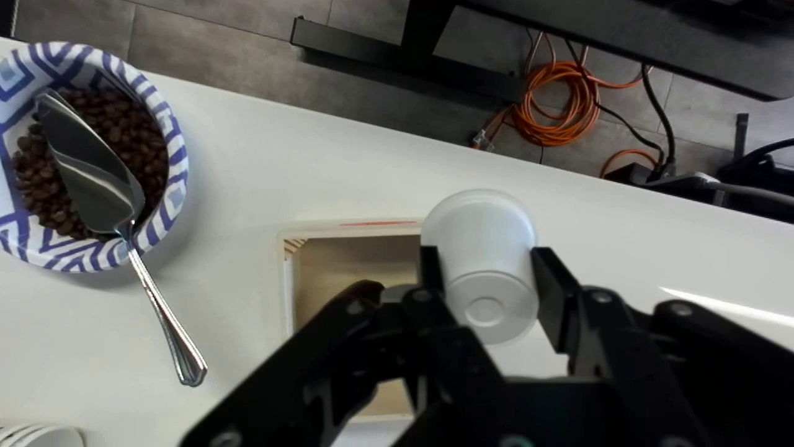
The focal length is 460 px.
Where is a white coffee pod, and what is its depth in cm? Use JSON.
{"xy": [482, 264], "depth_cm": 15.0}
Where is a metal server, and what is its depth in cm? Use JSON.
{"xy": [99, 180], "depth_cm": 31.2}
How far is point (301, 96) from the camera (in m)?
1.117
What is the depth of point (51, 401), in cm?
35.7
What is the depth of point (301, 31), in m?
1.045
